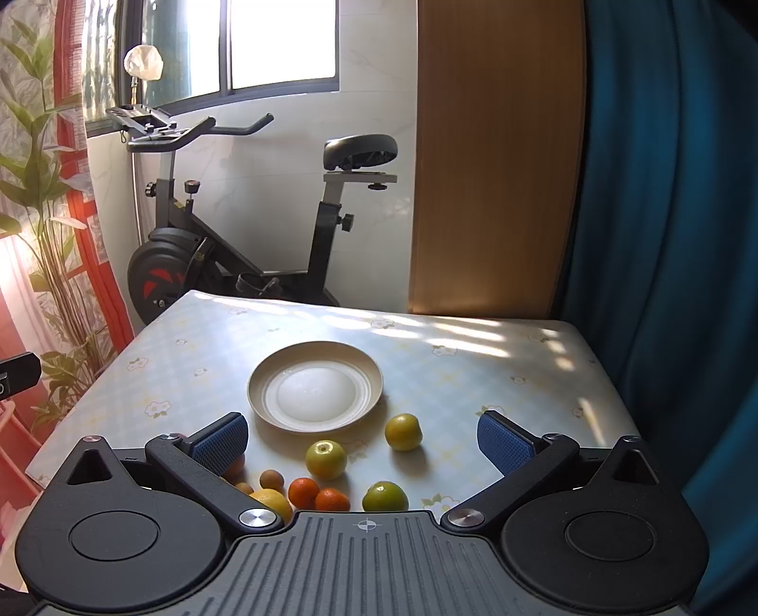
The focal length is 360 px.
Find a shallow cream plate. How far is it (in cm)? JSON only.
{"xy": [309, 385], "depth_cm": 53.1}
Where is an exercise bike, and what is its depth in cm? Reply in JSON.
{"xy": [183, 255], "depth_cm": 108.6}
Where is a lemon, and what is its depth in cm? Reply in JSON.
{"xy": [275, 499], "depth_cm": 32.4}
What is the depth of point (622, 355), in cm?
55.6
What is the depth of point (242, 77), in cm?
111.6
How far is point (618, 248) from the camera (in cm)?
53.2
